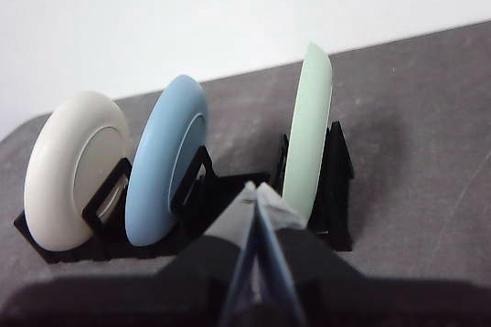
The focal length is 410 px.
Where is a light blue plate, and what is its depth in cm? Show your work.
Position in the image: (175, 131)
Opposite edges: (134, 244), (195, 80)
Apparent span = sqrt((195 - 134)^2 + (244 - 80)^2) = 175 px
Physical span: about 18.3 cm
Distance = focal length * physical span / apparent span = 410 * 18.3 / 175 = 42.9 cm
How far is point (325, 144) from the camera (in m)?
0.429
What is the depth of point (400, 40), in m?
0.747
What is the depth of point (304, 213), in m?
0.353
